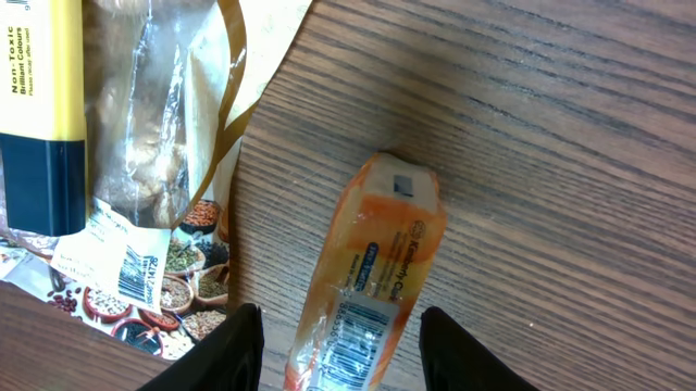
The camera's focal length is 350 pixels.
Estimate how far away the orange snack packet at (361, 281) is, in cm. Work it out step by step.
Actual size ≈ 2.7 cm
Edge pixels: (317, 265), (416, 301)
Size in pixels = √((416 - 317)² + (301 - 265)²) = 105 px
Distance from the camera = focal length · actual size / size in pixels = 350 · 2.7 / 105 = 9.0 cm
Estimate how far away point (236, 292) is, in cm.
16.2
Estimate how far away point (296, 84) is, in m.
0.13
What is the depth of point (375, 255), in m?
0.08
